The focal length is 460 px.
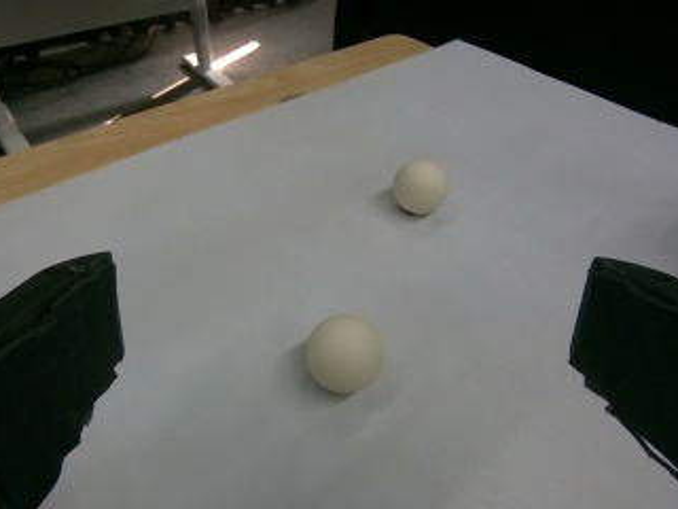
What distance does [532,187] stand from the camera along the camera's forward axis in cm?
39.5

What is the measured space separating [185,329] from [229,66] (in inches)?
74.37

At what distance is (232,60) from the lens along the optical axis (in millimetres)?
1956

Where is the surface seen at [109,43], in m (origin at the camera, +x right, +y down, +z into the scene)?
(-1.031, -0.947, 1.978)

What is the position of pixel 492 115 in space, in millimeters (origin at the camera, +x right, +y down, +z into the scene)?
(153, -139, 474)

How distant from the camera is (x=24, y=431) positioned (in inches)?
2.31

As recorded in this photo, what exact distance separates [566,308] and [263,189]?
22.7cm

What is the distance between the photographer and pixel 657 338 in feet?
0.243

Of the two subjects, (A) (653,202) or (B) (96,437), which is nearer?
(B) (96,437)

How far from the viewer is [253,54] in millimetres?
2016

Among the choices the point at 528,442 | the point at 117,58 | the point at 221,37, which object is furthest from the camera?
the point at 221,37

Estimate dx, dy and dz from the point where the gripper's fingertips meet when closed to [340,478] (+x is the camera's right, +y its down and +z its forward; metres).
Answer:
(0.000, 0.097, 0.101)

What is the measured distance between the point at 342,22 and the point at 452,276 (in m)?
1.307

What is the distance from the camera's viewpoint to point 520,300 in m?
0.305

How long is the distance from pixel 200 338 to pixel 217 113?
0.961 feet

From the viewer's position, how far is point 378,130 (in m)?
0.435

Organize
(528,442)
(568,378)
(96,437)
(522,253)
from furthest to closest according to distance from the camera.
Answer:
(522,253)
(568,378)
(528,442)
(96,437)

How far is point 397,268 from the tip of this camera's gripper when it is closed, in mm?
202

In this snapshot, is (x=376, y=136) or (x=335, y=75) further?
(x=335, y=75)

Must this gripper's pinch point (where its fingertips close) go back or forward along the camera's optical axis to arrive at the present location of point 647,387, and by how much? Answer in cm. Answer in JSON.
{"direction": "back", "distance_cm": 3.8}

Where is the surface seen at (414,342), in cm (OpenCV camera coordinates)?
(4.3, 5.1, 27.3)

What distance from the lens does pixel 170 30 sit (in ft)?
6.956

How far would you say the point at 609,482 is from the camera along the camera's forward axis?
0.751 ft

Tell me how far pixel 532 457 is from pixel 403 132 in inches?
11.73

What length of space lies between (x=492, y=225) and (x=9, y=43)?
1648 millimetres

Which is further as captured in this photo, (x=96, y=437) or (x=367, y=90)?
(x=367, y=90)

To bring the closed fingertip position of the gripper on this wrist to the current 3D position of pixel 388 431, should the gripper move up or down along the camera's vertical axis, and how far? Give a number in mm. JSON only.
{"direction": "down", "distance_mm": 81}
